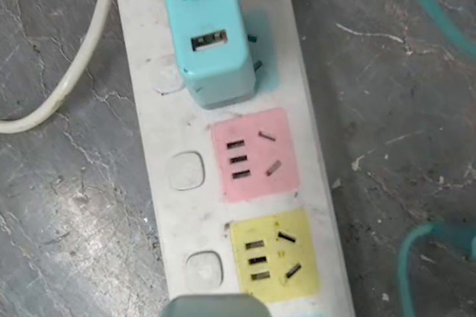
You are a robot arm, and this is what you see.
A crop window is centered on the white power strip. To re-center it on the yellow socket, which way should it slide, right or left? right
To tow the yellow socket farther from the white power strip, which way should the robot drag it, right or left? right
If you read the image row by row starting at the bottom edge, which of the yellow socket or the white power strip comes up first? the yellow socket
